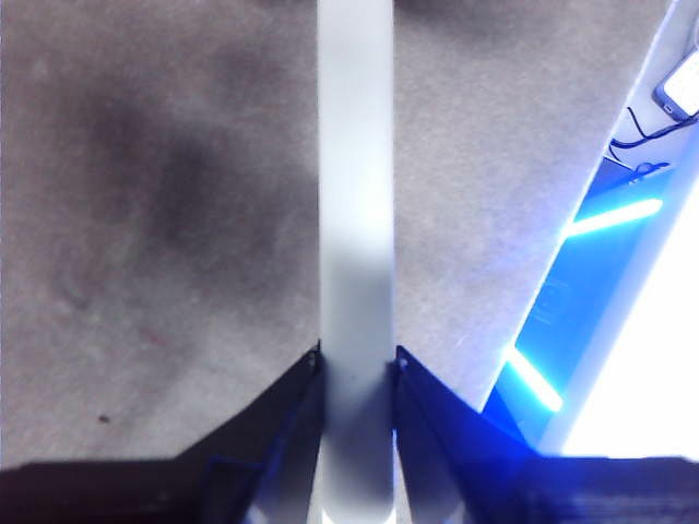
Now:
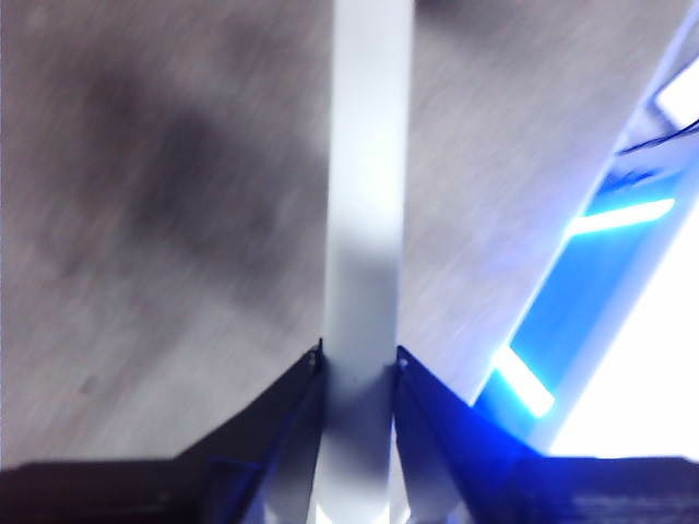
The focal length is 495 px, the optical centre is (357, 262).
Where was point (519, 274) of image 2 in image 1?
[520, 278]
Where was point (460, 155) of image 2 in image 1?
[452, 165]
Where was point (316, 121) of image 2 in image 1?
[308, 144]
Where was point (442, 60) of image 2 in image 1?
[427, 75]
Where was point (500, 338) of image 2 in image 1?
[506, 344]
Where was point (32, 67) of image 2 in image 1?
[36, 113]
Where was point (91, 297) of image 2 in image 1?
[104, 329]
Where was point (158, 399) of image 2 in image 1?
[174, 424]
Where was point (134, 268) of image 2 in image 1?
[144, 298]
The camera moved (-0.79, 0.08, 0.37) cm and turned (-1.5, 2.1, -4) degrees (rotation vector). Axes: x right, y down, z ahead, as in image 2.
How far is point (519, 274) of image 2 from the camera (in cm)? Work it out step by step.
In image 1: (520, 278)
Lens distortion: small
Corrected for the turn = (520, 278) rotated by (1.5, -2.1, 4) degrees = (499, 276)
Parallax in x = 499 - 519 = -20 px
Pixels from centre = 499 - 357 = 142 px
Depth = (focal length · move right - pixels from centre · move ahead) / parallax = (495 · (-0.79) - 142 · 0.37) / (-20) = (-391.05 - 52.54) / (-20) = -443.59 / (-20) = 22.2 cm
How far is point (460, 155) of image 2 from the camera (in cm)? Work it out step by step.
In image 1: (452, 165)
Lens distortion: small
Corrected for the turn = (452, 165) rotated by (1.5, -2.1, 4) degrees = (441, 158)
Parallax in x = 441 - 460 = -19 px
Pixels from centre = 441 - 357 = 84 px
Depth = (focal length · move right - pixels from centre · move ahead) / parallax = (495 · (-0.79) - 84 · 0.37) / (-19) = (-391.05 - 31.08) / (-19) = -422.13 / (-19) = 22.2 cm
